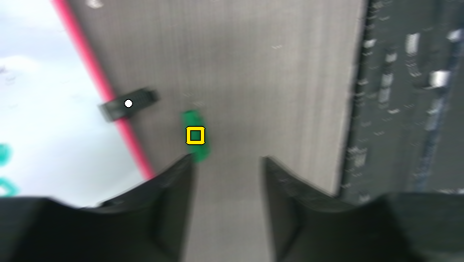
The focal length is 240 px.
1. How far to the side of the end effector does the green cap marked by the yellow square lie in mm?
It's 26 millimeters to the left.
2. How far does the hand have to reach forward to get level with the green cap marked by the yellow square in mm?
It's 36 millimeters.
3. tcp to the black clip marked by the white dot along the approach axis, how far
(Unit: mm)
34 millimeters forward.
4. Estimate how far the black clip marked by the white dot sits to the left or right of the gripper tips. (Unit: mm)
About 67 millimeters to the left.
